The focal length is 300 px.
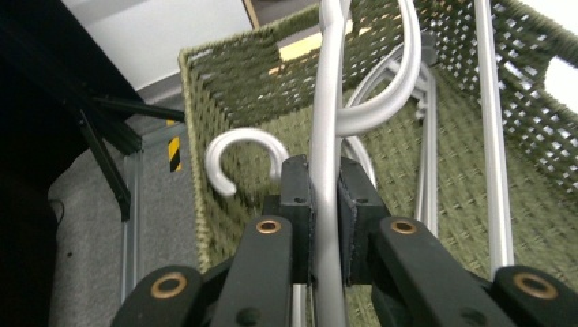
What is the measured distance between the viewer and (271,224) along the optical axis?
7.5 centimetres

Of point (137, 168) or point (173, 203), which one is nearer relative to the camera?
point (173, 203)

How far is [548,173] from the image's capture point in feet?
0.79

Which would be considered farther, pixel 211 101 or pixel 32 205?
pixel 32 205

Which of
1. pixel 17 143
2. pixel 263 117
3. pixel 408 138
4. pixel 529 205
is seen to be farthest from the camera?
pixel 17 143

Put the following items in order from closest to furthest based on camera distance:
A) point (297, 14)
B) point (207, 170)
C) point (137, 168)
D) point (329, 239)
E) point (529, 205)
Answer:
point (329, 239)
point (207, 170)
point (529, 205)
point (297, 14)
point (137, 168)

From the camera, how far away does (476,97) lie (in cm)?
29.1

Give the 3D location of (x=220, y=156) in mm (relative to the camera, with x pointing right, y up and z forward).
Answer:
(-51, 5, 219)

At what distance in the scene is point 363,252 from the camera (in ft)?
0.27

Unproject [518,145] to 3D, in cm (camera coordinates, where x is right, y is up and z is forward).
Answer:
(20.3, 1.6, 26.0)

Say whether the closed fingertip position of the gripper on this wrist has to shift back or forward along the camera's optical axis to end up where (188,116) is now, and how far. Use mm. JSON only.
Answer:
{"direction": "forward", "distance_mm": 106}

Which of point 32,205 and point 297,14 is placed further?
point 32,205

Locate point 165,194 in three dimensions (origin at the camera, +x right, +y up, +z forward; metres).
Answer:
(-0.472, -0.118, 1.124)

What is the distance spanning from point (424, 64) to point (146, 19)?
1217 mm

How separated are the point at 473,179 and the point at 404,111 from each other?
0.323 feet

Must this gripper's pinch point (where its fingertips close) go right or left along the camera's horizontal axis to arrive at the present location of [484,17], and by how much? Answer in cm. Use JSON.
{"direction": "right", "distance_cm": 12.4}

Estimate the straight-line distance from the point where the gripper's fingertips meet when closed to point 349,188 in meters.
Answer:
0.03

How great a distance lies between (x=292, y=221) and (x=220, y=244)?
113mm

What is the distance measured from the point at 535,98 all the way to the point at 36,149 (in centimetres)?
139.9

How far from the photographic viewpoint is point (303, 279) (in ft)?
0.27

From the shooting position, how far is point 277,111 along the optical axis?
347 mm

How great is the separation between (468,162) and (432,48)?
13.5 cm

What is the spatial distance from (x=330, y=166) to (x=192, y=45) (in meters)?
1.41

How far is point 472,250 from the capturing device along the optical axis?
231 millimetres

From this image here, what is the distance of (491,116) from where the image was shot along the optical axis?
18.2 centimetres

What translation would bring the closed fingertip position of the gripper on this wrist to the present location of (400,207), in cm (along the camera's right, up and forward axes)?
(8.9, -3.2, 15.0)

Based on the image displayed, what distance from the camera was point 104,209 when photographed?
1.16 m
